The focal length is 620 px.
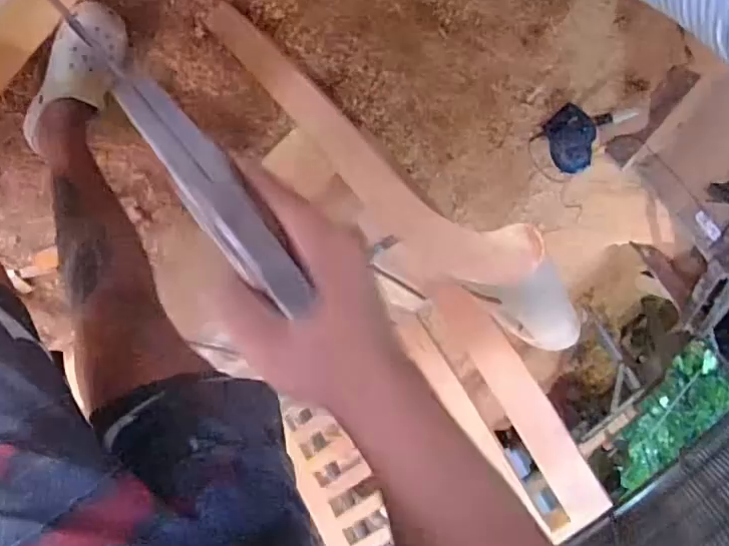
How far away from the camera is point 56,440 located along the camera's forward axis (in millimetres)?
396

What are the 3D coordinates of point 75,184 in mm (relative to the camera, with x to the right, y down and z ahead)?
(-382, -121, 752)

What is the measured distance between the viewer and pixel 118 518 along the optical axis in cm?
41.2

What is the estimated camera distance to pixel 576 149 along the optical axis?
1.871 meters

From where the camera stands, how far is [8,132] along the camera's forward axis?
841 mm

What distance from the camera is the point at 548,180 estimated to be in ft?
7.281

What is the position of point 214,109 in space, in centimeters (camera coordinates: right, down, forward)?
(-27.0, -30.6, 109.9)

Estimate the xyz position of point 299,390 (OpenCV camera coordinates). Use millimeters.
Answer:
(-32, 60, 311)

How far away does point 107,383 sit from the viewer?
58.9 centimetres

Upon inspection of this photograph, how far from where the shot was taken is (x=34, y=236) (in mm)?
1025

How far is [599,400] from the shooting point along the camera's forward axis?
222.77 inches

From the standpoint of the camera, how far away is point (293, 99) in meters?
0.799
